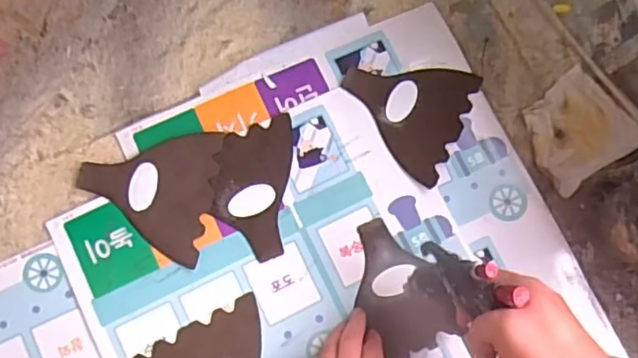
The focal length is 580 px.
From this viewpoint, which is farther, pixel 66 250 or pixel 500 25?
pixel 500 25

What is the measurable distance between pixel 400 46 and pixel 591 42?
20.8cm

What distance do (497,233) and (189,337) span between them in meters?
0.33

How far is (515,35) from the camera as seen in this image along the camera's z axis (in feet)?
2.12

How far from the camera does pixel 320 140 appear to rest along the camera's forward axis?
2.012ft

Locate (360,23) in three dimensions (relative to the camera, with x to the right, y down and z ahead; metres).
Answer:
(0.046, -0.172, 0.640)

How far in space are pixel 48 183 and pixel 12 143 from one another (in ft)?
0.17

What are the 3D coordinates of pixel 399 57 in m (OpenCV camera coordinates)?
(0.087, -0.132, 0.632)

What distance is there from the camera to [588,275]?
0.59 meters

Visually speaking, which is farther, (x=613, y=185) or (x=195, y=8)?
(x=195, y=8)

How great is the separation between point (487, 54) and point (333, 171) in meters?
0.22

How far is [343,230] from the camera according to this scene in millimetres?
601

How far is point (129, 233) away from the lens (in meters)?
0.59

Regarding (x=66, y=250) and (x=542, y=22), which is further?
(x=542, y=22)

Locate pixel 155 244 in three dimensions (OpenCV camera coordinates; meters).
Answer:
(-0.166, 0.067, 0.586)

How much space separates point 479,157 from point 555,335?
26.3cm

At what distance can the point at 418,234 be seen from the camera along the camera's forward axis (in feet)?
1.97

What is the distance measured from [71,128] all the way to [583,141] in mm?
543

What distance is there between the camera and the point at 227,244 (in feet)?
1.94

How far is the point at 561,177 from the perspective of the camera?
1.993 feet

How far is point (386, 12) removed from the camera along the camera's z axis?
64.9cm
